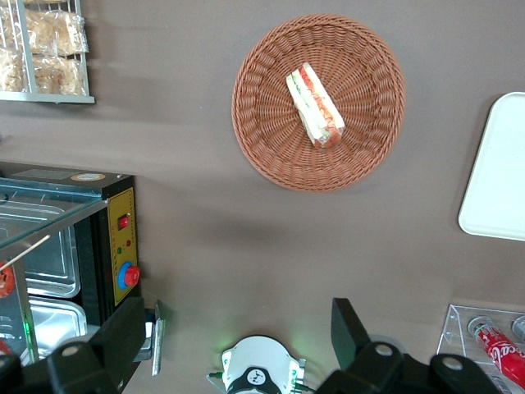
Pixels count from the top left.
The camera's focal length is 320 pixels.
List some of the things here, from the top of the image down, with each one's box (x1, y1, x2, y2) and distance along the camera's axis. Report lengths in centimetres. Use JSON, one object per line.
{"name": "packaged bread", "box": [45, 10, 89, 56], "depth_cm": 56.4}
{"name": "round wicker basket", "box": [232, 14, 404, 192], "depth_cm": 56.1}
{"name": "packaged bread", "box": [33, 56, 85, 95], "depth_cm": 57.6}
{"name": "wrapped sandwich", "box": [286, 62, 345, 148], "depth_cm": 48.4}
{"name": "white tray", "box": [459, 93, 525, 241], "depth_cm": 60.5}
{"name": "metal tray", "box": [0, 200, 80, 298], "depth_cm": 64.3}
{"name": "metal tray", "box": [30, 297, 87, 358], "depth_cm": 65.5}
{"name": "clear plastic bin", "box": [437, 305, 525, 394], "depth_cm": 69.0}
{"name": "red soda bottle", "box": [468, 316, 525, 388], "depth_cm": 57.2}

